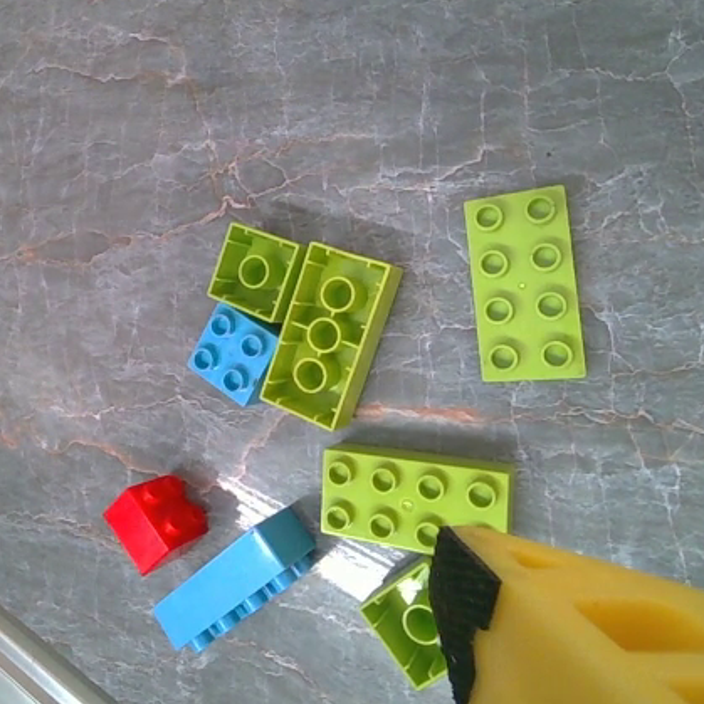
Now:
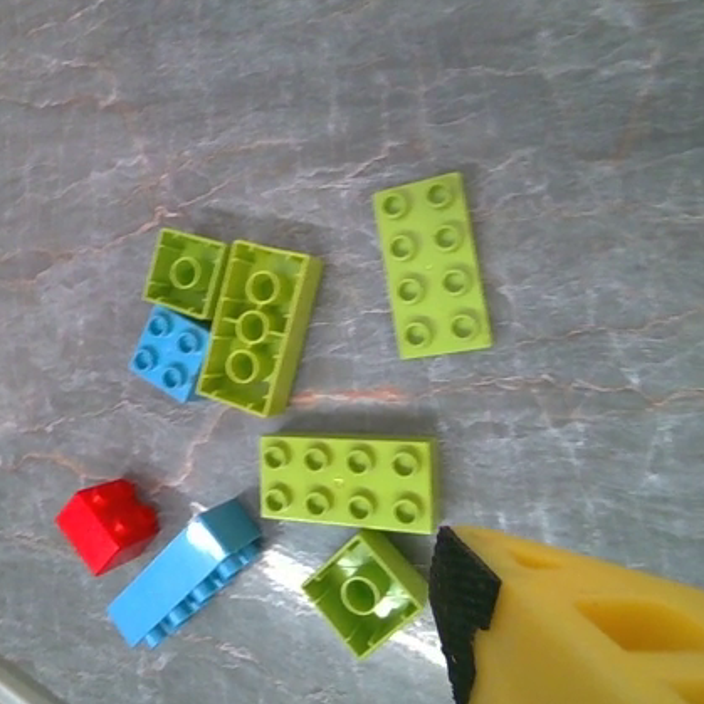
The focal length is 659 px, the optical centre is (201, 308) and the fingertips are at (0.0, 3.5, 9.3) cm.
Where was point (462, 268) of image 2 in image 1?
[561, 290]
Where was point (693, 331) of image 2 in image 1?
out of view
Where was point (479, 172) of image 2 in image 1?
[586, 185]
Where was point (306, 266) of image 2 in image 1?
[387, 275]
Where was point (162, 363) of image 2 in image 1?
[223, 364]
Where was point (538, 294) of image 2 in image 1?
[642, 324]
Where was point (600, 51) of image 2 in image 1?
out of view
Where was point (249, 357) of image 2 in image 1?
[318, 366]
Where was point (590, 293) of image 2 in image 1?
[703, 327]
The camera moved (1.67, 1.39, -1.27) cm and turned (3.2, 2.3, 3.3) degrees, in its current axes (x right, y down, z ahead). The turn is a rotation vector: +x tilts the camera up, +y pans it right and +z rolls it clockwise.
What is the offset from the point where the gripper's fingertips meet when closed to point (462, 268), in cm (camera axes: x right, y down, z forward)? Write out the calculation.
Same point in image 1: (561, 290)
Lens distortion: small
Without the rotation = (561, 290) rotated by (-3.2, -2.3, -3.3) degrees = (527, 307)
Disparity in x = 527 - 462 = 65 px
Pixels from centre = 527 - 201 = 326 px
Depth = (focal length * move right - pixels from centre * move ahead) / disparity = (659 * 1.67 - 326 * (-1.27)) / 65 = (1100.53 - (-414.02)) / 65 = 1514.55 / 65 = 23.3 cm
Right of the camera = (x - centre x) * depth / focal length = (462 - 201) * 23.3 / 659 = 9.2 cm
Down from the camera = (y - centre y) * depth / focal length = (268 - 308) * 23.3 / 659 = -1.4 cm
Offset = (right, down, depth) - fingertips = (9.2, -1.4, 23.3) - (0.0, 3.5, 9.3) = (9.2, -4.9, 14.0) cm
Between the fingers? no
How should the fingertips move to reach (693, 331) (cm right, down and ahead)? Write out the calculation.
Same point in image 1: out of view, so can't triangulate
Depth by eye ~ 20.6 cm
Right of the camera ~ 15.6 cm
Down from the camera ~ 0.7 cm
Offset = (right, down, depth) - fingertips = (15.6, 0.7, 20.6) - (0.0, 3.5, 9.3) = (15.6, -2.8, 11.3) cm
Between the fingers? no
